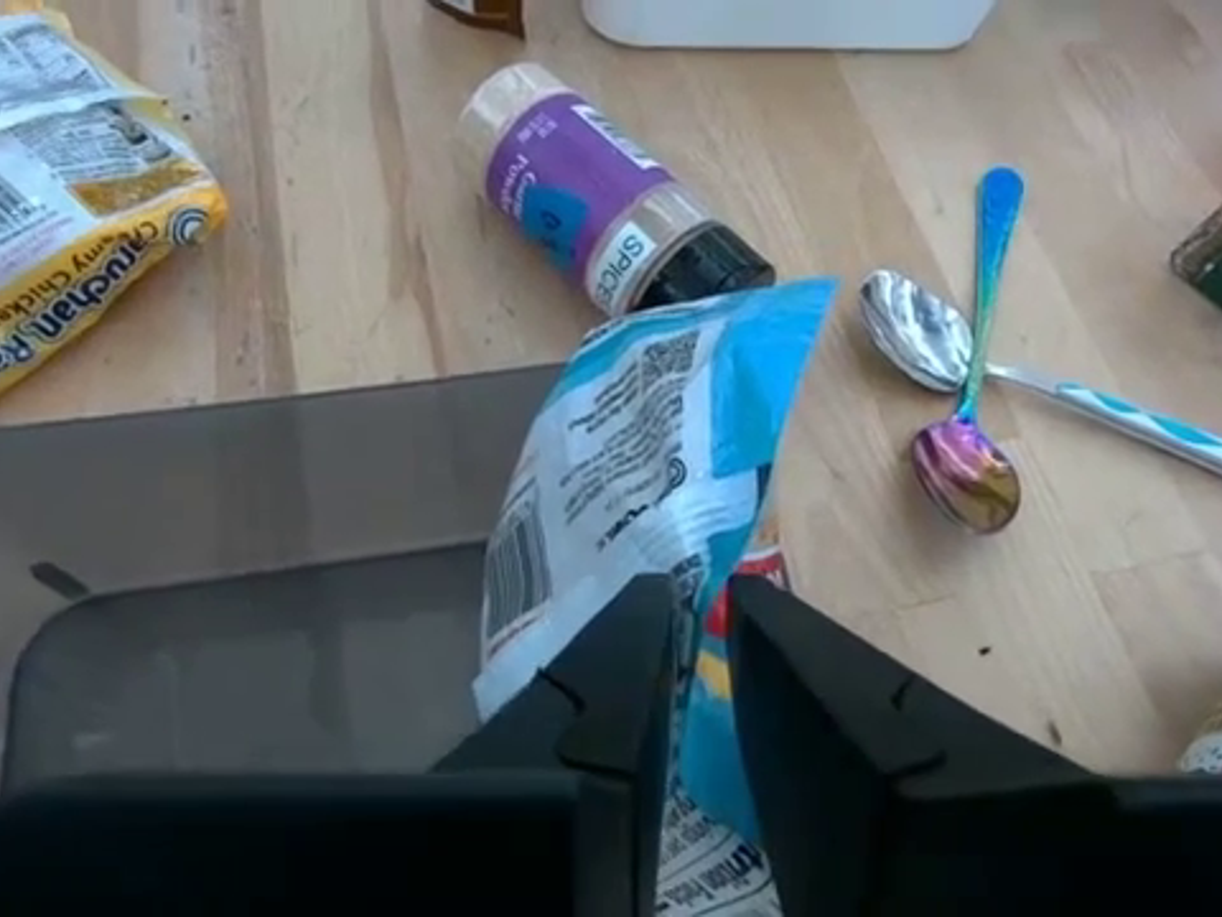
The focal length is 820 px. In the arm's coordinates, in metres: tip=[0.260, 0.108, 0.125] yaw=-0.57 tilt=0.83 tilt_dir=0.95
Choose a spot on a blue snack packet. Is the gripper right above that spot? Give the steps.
Blue snack packet: at (650, 485)
Spot straight below the gripper: (693, 603)
Gap right in the picture ≈ -0.006 m
Gap up in the picture ≈ 0.018 m
Picture right, in the arm's axes = (cos(yaw), sin(yaw)) = (cos(-0.57), sin(-0.57)) = (0.842, -0.540)
Picture up, in the arm's axes = (-sin(yaw), cos(yaw)) = (0.540, 0.842)
Move = gap right × picture right + gap up × picture up = -0.006 × (0.842, -0.540) + 0.018 × (0.540, 0.842) = (0.005, 0.018) m
Goal = tip + move = (0.260, 0.108) + (0.005, 0.018) = (0.265, 0.126) m
Length of the move = √(0.005² + 0.018²) = 0.019 m
Lined up (within 0.02 m)? 0.019 < 0.02, so yes
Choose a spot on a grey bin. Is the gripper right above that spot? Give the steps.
Grey bin: at (182, 587)
Spot straight below the gripper: (693, 603)
Gap right in the picture ≈ -0.125 m
Gap up in the picture ≈ 0.039 m
Picture right, in the arm's axes = (cos(yaw), sin(yaw)) = (cos(-0.57), sin(-0.57)) = (0.842, -0.540)
Picture up, in the arm's axes = (-sin(yaw), cos(yaw)) = (0.540, 0.842)
Move = gap right × picture right + gap up × picture up = -0.125 × (0.842, -0.540) + 0.039 × (0.540, 0.842) = (-0.084, 0.100) m
Goal = tip + move = (0.260, 0.108) + (-0.084, 0.100) = (0.176, 0.208) m
Length of the move = √((-0.084)² + 0.100²) = 0.131 m
Lined up (within 0.02 m)? 0.131 ≥ 0.02, so no
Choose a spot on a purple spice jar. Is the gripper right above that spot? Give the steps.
Purple spice jar: at (599, 205)
Spot straight below the gripper: (693, 603)
Gap right in the picture ≈ -0.011 m
Gap up in the picture ≈ 0.150 m
Picture right, in the arm's axes = (cos(yaw), sin(yaw)) = (cos(-0.57), sin(-0.57)) = (0.842, -0.540)
Picture up, in the arm's axes = (-sin(yaw), cos(yaw)) = (0.540, 0.842)
Move = gap right × picture right + gap up × picture up = -0.011 × (0.842, -0.540) + 0.150 × (0.540, 0.842) = (0.072, 0.132) m
Goal = tip + move = (0.260, 0.108) + (0.072, 0.132) = (0.332, 0.240) m
Length of the move = √(0.072² + 0.132²) = 0.150 m
Lined up (within 0.02 m)? 0.150 ≥ 0.02, so no
